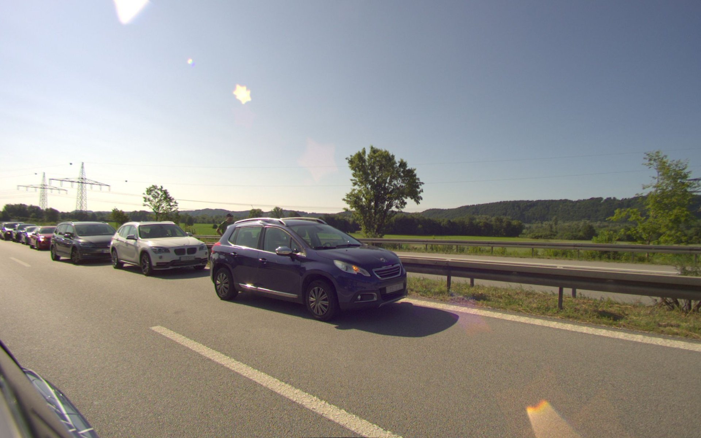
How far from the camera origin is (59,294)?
7.96 m

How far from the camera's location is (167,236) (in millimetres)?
11694

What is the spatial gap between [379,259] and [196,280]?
19.3 ft

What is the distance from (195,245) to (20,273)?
6.11m

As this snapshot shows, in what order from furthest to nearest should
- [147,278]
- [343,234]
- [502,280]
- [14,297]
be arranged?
[147,278]
[14,297]
[343,234]
[502,280]

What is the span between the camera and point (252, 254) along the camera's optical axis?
641 centimetres

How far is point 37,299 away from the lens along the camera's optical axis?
734 centimetres

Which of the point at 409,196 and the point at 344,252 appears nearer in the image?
the point at 344,252

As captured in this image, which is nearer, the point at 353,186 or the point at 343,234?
the point at 343,234

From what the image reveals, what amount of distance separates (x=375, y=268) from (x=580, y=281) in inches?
123

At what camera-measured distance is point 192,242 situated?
11.1m

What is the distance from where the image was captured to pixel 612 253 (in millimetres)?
18484

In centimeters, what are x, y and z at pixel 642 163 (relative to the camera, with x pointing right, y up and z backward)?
(1568, 280, -1923)

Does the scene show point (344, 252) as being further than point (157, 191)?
No

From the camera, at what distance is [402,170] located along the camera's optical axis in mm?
30784

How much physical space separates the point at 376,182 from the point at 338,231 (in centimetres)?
2779

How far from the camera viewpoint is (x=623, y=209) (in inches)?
774

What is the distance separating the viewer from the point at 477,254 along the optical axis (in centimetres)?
2019

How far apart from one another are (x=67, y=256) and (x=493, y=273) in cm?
1579

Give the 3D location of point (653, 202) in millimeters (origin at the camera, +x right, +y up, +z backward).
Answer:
(15646, 734, -18493)

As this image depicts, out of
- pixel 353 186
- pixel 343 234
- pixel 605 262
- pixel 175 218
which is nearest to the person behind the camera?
pixel 343 234

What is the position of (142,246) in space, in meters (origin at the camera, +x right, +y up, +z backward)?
(-5.91, -0.81, -10.63)

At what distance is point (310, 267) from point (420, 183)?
25590 millimetres
